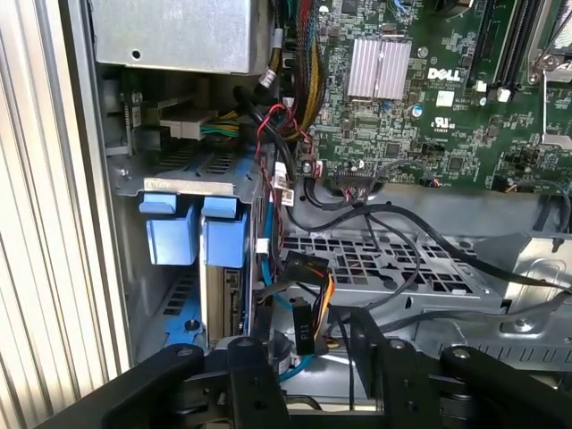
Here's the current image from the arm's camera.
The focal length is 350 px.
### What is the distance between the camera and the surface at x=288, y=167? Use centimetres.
approximately 23.5 cm

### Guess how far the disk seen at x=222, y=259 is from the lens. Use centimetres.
approximately 19.0 cm

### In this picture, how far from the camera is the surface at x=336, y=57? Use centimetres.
approximately 27.6 cm

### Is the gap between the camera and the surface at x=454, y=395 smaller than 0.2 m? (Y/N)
Y

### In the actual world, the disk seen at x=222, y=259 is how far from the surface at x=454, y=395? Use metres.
approximately 0.124 m

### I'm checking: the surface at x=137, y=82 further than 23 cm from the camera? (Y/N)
N

